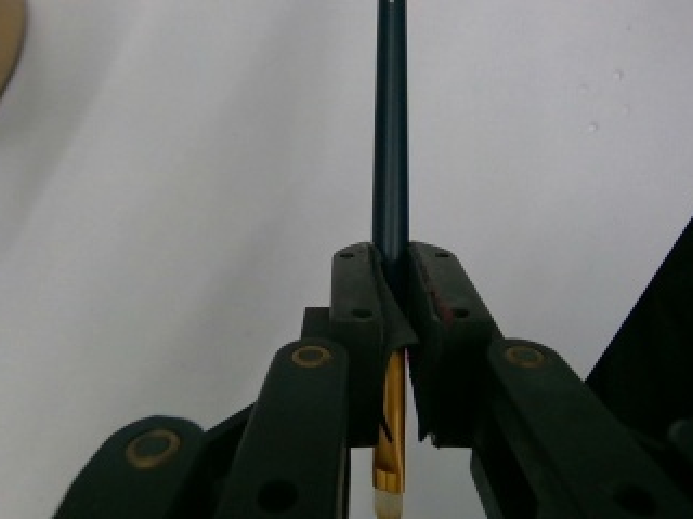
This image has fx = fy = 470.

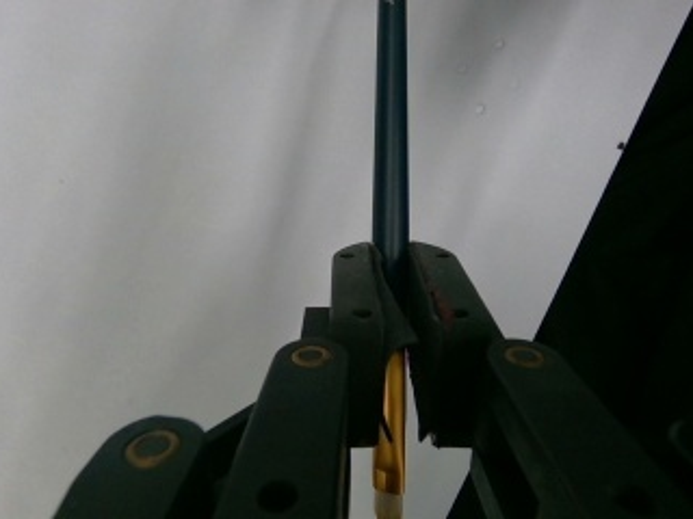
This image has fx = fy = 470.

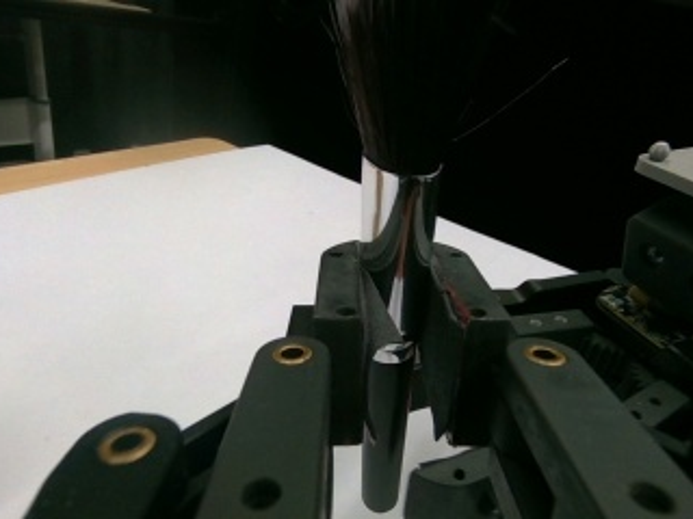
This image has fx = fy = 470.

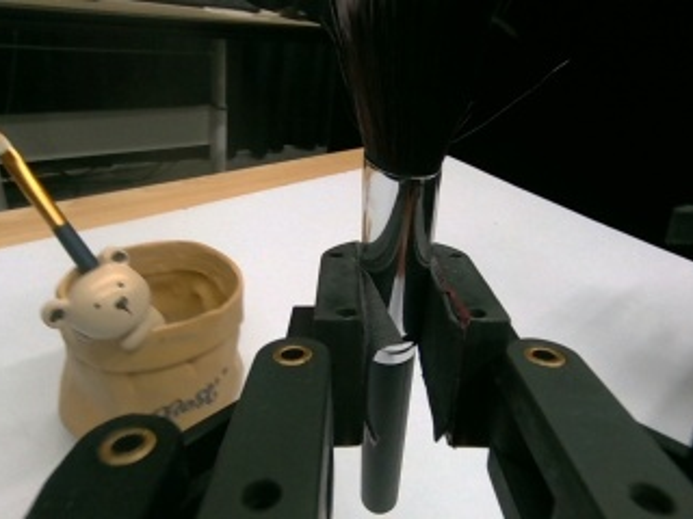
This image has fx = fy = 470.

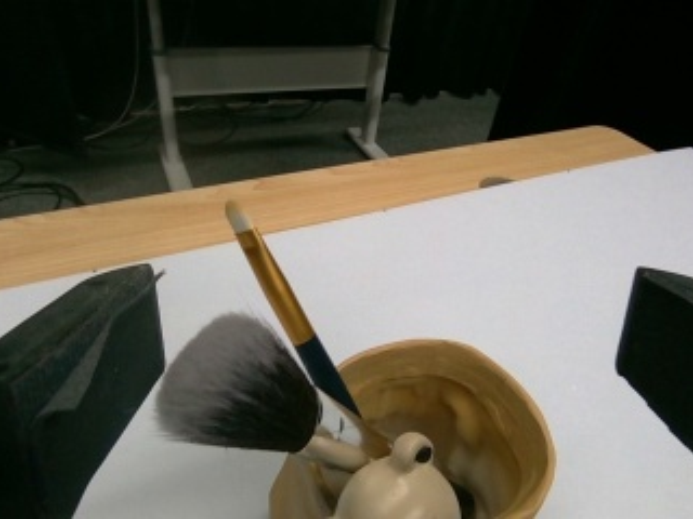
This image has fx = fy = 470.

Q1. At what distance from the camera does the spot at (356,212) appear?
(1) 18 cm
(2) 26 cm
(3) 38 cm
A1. (3) 38 cm

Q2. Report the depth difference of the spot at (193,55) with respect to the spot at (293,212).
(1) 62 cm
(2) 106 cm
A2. (2) 106 cm

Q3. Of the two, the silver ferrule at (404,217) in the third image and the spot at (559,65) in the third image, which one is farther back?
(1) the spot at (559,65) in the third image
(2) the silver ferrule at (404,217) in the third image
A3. (1) the spot at (559,65) in the third image

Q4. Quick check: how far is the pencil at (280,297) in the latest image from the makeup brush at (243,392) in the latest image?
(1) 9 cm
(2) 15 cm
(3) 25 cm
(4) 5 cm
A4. (4) 5 cm

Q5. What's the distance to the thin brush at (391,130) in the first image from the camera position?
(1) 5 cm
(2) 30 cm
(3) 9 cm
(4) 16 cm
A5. (3) 9 cm

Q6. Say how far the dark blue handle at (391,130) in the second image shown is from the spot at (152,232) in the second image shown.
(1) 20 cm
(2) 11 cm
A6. (2) 11 cm

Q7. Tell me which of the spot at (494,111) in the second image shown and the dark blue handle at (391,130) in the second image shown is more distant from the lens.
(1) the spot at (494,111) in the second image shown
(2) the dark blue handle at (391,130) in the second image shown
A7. (1) the spot at (494,111) in the second image shown

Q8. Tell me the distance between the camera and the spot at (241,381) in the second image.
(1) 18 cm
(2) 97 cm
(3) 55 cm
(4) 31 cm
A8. (1) 18 cm

